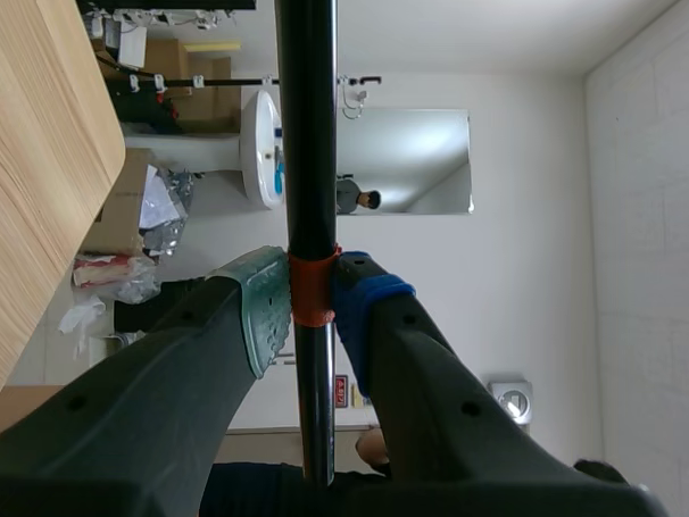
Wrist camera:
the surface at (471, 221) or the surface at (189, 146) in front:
The surface at (189, 146)
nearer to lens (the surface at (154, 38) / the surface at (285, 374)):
The surface at (154, 38)
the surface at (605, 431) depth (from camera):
8.0 feet
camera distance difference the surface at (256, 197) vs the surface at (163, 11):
1.9 feet
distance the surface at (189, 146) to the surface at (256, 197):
1.3 feet
